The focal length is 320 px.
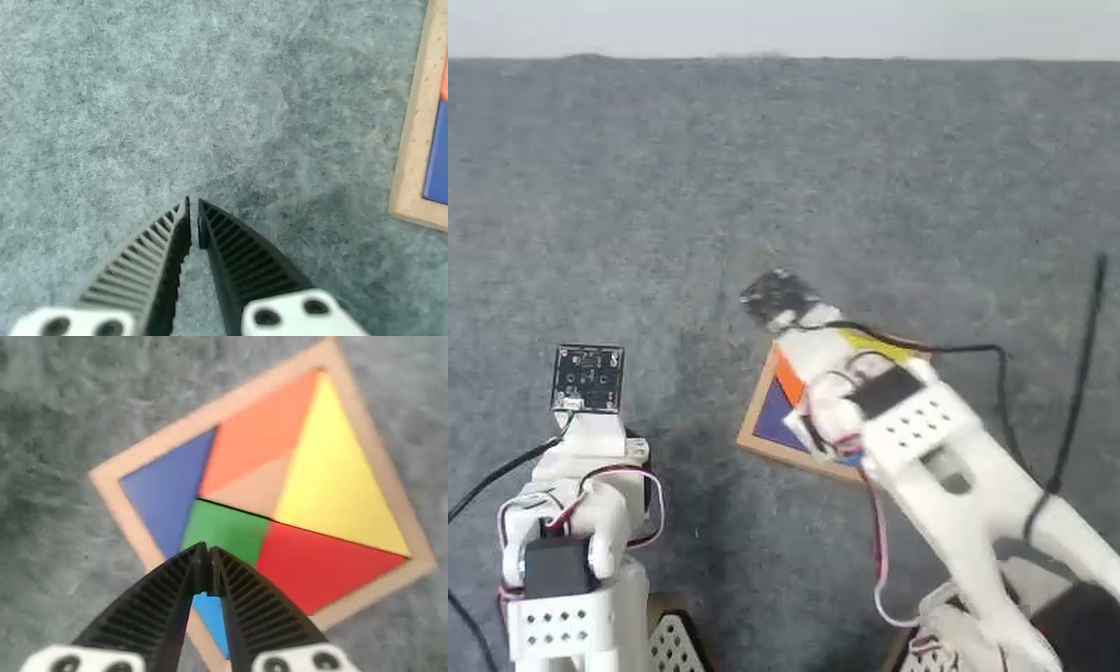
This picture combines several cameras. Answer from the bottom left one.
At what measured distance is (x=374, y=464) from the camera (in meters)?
0.151

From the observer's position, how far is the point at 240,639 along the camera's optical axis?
8.4cm

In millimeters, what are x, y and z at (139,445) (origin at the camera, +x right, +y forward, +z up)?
(-39, 155, 27)

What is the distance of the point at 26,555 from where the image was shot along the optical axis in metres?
0.155

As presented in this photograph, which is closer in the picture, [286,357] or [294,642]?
[294,642]

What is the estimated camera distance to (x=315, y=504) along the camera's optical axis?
157 millimetres

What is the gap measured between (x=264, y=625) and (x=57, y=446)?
128 millimetres

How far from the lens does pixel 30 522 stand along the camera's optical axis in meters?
0.155

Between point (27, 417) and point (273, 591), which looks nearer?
point (273, 591)

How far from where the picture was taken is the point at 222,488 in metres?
0.158

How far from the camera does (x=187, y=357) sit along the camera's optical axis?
15.5cm

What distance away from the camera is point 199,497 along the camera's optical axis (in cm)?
15.7

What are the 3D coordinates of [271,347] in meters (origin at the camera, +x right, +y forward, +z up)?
(0.024, 0.150, 0.072)

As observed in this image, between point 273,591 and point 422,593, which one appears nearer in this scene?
point 273,591

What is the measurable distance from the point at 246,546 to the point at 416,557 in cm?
8.6

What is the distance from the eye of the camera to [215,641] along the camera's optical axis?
0.541 feet

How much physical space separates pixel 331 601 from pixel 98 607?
11.8cm

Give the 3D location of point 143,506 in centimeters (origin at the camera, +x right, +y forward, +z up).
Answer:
(-3.8, 15.7, -0.3)

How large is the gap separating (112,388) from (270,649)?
134mm

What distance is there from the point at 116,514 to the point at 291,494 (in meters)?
0.087

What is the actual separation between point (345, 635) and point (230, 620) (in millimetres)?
103
